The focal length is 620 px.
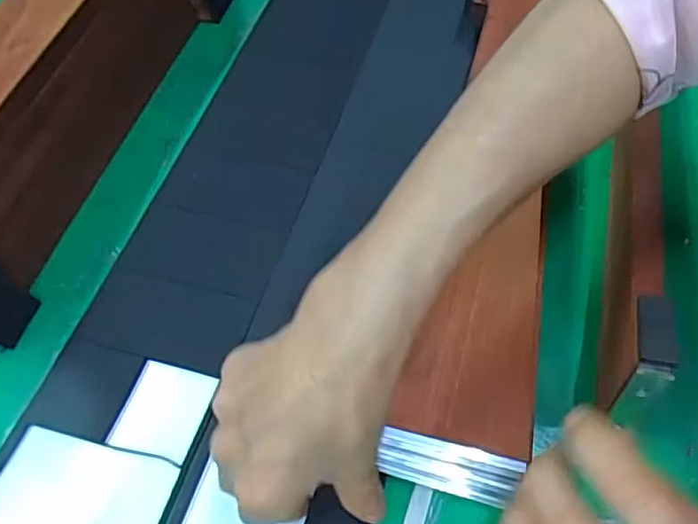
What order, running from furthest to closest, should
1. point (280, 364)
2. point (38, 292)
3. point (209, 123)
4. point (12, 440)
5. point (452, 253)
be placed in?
point (209, 123), point (38, 292), point (12, 440), point (280, 364), point (452, 253)

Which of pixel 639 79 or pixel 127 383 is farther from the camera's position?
pixel 127 383

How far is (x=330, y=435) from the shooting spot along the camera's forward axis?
9.07 inches

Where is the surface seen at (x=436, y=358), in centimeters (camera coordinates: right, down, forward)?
(4.2, 4.6, 28.9)

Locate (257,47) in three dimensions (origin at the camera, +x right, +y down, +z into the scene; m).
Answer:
(-0.071, -0.169, 0.493)

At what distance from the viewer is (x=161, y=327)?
36.7cm

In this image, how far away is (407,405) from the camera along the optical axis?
0.284 m

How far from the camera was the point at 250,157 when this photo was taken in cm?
42.8

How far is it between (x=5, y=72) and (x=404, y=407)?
292 millimetres

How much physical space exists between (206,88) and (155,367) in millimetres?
227

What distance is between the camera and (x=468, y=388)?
0.289 m

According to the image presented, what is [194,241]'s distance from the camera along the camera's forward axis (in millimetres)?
394

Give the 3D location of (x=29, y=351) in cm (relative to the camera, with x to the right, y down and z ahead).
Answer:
(-18.4, 5.2, 37.5)

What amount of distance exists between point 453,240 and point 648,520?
0.112 meters

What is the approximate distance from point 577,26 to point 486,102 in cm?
4.2

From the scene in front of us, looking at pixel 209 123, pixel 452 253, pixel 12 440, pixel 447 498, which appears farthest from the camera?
pixel 209 123

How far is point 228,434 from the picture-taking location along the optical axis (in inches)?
9.93

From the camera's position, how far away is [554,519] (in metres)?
0.205

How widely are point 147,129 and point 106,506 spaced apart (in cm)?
25.9

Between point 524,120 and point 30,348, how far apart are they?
1.016 ft

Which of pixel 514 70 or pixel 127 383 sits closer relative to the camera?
pixel 514 70

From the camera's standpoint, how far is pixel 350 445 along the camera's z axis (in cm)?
23.4

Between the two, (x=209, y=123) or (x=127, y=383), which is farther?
(x=209, y=123)
